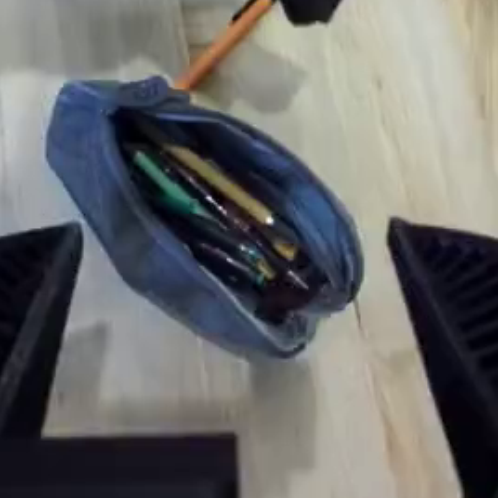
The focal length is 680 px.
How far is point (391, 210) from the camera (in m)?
0.51
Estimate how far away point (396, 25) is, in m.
0.55
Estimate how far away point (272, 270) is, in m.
0.45
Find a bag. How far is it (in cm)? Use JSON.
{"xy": [158, 268], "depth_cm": 39.7}
